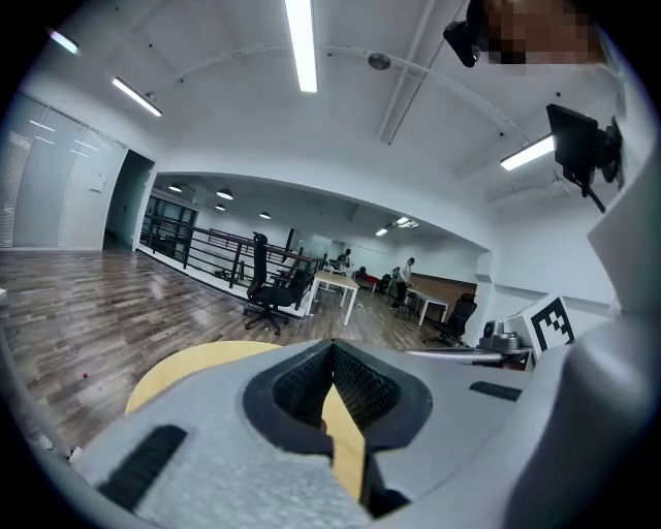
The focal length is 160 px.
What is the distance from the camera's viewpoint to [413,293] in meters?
4.462

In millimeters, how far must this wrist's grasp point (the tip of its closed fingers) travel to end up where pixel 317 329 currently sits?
2403

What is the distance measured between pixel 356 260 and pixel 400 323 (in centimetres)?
266.6

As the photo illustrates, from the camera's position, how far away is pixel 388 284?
5.589 metres

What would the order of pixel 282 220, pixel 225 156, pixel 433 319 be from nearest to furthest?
pixel 225 156 < pixel 433 319 < pixel 282 220

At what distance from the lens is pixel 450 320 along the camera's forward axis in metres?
2.567

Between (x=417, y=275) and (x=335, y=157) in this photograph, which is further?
(x=417, y=275)

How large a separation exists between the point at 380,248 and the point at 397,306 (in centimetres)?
209.3

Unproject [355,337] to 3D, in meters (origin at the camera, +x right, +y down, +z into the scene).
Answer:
(0.389, 1.204, 2.356)

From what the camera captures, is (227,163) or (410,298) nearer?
(227,163)

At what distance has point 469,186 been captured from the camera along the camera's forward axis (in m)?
2.510

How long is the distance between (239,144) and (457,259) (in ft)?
19.919

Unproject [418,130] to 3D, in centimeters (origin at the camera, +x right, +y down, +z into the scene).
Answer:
(156.0, -236.8, 208.0)

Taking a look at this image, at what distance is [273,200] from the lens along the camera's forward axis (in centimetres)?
503.3

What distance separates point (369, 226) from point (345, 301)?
2.674 meters

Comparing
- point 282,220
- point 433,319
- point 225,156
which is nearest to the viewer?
point 225,156

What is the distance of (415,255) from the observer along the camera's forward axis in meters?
5.510

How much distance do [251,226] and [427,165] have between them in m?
5.355

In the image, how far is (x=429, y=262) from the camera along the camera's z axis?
509.9 centimetres

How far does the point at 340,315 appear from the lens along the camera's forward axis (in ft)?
10.478

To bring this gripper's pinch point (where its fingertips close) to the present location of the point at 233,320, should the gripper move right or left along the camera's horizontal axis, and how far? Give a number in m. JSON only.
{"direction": "left", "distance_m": 1.274}

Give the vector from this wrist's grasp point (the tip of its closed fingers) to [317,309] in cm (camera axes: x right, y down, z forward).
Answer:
(-30.2, 92.9, 307.5)

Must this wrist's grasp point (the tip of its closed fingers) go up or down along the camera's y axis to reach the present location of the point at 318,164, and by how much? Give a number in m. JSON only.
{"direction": "up", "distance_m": 1.745}

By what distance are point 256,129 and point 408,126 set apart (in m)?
2.868

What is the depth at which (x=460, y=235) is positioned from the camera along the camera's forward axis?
2.511 m

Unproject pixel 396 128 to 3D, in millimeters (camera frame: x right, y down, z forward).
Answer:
(1113, -2321, 2093)
